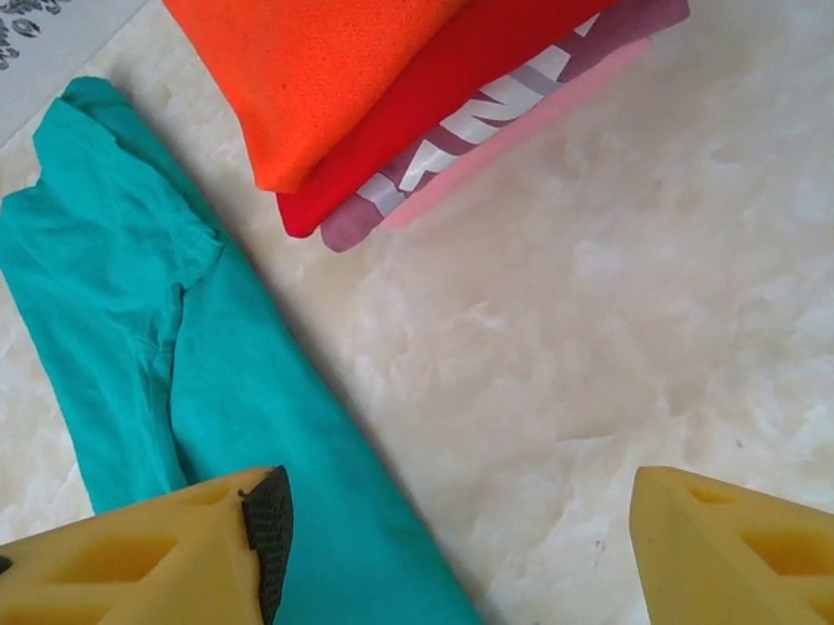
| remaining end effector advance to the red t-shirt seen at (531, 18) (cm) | 14.8 |
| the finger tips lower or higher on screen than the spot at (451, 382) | lower |
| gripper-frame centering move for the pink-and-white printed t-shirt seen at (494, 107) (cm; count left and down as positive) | [-1.4, -3.5] |
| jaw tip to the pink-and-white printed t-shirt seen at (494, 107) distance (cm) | 15.7 |
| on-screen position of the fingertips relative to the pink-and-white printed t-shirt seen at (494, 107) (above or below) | below |
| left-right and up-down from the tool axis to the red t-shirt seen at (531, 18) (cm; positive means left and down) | [-2.6, -6.5] |
